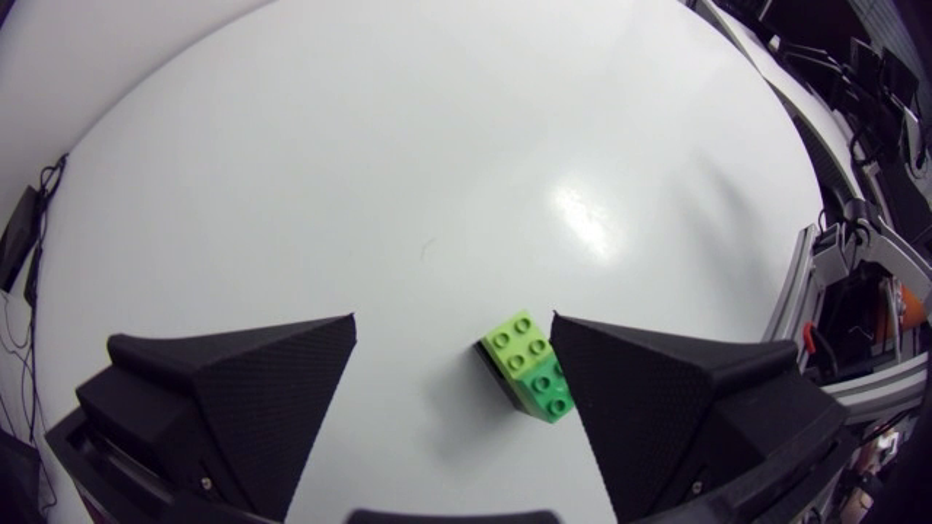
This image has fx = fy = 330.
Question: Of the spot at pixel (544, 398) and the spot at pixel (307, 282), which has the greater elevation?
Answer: spot at pixel (544, 398)

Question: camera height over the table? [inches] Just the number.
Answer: 9.9

